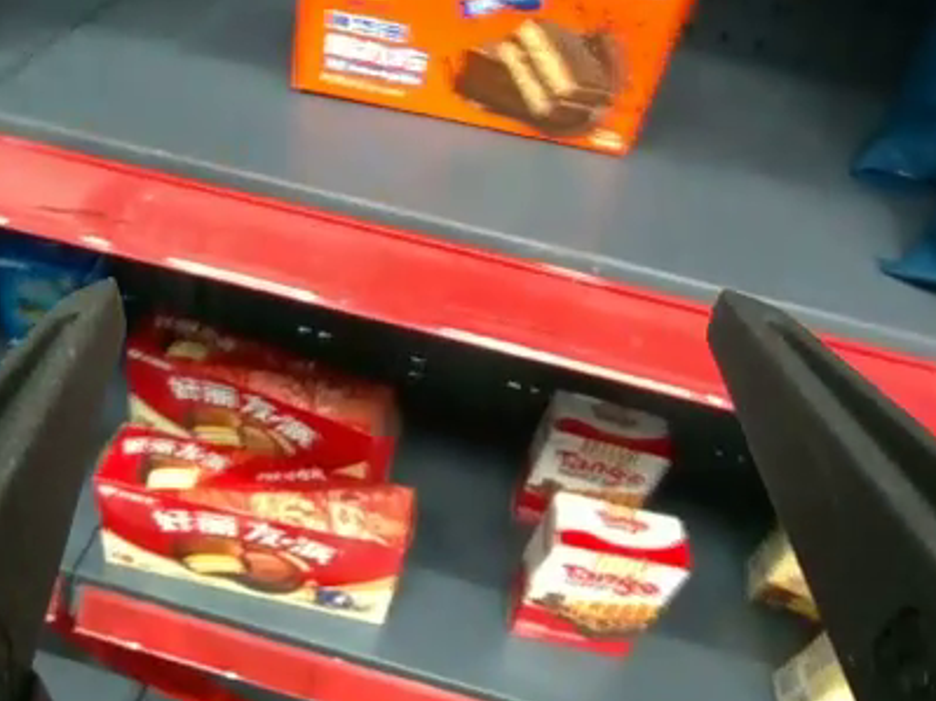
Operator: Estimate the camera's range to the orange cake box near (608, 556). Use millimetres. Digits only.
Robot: 557
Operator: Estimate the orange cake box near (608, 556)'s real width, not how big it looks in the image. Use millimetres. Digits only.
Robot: 117
